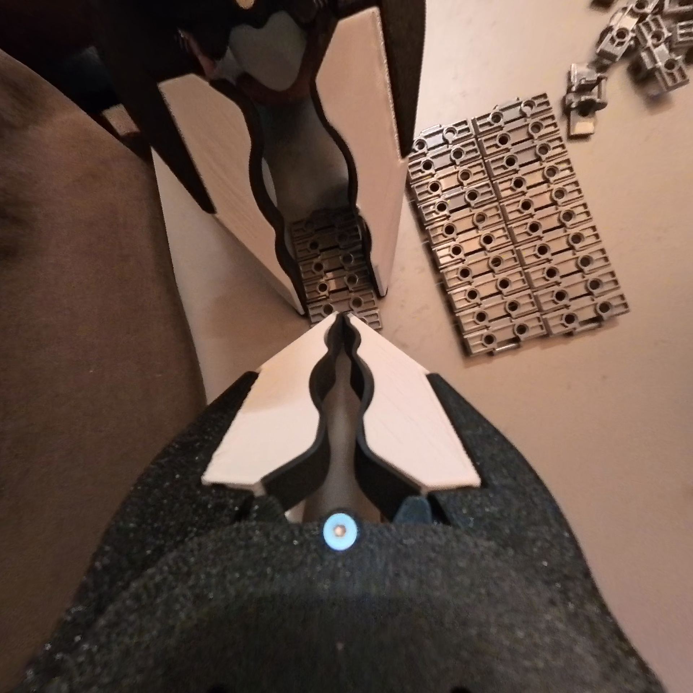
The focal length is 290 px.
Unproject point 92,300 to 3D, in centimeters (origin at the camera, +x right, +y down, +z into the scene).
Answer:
(-13.2, -2.4, 15.1)

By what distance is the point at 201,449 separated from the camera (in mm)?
71

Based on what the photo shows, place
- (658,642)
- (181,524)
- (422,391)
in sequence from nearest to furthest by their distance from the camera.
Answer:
(181,524) < (422,391) < (658,642)

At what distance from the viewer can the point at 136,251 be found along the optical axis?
166mm

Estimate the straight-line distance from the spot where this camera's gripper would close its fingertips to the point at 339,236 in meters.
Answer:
0.047

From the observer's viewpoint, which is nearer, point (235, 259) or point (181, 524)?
point (181, 524)

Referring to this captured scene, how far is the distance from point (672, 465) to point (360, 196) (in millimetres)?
193

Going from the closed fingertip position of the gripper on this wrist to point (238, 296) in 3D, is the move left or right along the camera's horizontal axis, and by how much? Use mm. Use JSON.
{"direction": "left", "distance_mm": 64}

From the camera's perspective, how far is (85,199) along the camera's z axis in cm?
16.0

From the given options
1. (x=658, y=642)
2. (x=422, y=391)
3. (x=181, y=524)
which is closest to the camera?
(x=181, y=524)

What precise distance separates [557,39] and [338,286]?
0.175 meters

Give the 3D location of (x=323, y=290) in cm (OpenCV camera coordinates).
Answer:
(-1.3, -3.1, 16.2)

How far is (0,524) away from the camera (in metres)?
0.111

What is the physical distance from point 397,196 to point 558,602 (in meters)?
0.126

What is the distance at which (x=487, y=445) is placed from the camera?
72 millimetres

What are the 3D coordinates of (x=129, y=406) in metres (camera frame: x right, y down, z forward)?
(-0.111, 0.031, 0.149)

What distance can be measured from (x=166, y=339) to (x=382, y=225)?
0.131 meters

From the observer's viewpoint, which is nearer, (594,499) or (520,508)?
(520,508)

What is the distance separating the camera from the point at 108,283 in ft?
0.513

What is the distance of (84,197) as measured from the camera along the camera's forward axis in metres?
0.160

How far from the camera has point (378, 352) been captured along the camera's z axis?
107 mm

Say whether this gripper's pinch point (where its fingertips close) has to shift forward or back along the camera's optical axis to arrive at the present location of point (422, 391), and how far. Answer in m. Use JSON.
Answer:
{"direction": "back", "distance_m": 0.064}

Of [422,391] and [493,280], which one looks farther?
[493,280]

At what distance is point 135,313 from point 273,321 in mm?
74

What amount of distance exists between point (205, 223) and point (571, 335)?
21.4 cm

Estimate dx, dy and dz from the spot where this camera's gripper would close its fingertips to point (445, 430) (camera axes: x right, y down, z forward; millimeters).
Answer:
(26, 36, -77)

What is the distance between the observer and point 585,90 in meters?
0.148
